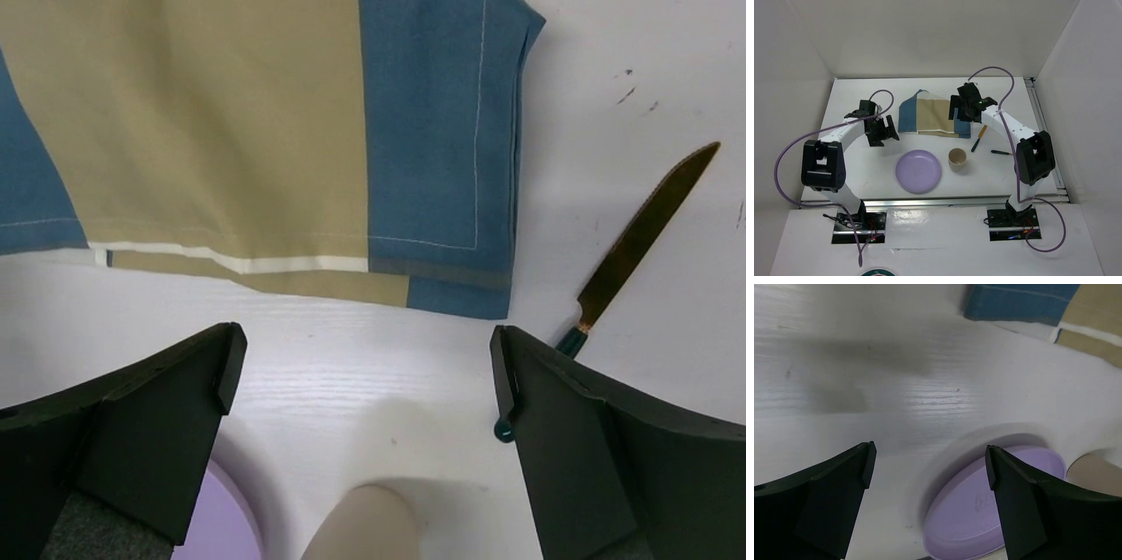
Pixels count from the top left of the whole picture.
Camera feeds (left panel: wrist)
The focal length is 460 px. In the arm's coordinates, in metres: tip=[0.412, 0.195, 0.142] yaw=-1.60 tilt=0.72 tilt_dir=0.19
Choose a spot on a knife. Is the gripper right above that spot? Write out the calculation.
Knife: pixel (641, 240)
Where the gripper would land: (414, 275)
Gap right in the picture ≈ 0.122 m
Gap up in the picture ≈ 0.022 m
Picture right, in the arm's axes = (cos(yaw), sin(yaw)) = (cos(-1.60), sin(-1.60)) = (-0.029, -1.000)
Picture up, in the arm's axes = (-sin(yaw), cos(yaw)) = (1.000, -0.029)
Move = gap right · picture right + gap up · picture up = 0.122 · (-0.029, -1.000) + 0.022 · (1.000, -0.029) = (0.018, -0.123) m
Goal = tip + move = (0.412, 0.195) + (0.018, -0.123) = (0.430, 0.072) m
Length of the move = √(0.018² + (-0.123)²) = 0.124 m
Lined up (within 0.02 m)? 0.124 ≥ 0.02, so no
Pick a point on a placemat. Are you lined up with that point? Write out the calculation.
Placemat: pixel (291, 128)
Where the gripper would land: (414, 275)
Gap right in the picture ≈ -0.065 m
Gap up in the picture ≈ 0.080 m
Picture right, in the arm's axes = (cos(yaw), sin(yaw)) = (cos(-1.60), sin(-1.60)) = (-0.029, -1.000)
Picture up, in the arm's axes = (-sin(yaw), cos(yaw)) = (1.000, -0.029)
Move = gap right · picture right + gap up · picture up = -0.065 · (-0.029, -1.000) + 0.080 · (1.000, -0.029) = (0.082, 0.063) m
Goal = tip + move = (0.412, 0.195) + (0.082, 0.063) = (0.494, 0.258) m
Length of the move = √(0.082² + 0.063²) = 0.103 m
Lined up (within 0.02 m)? 0.103 ≥ 0.02, so no
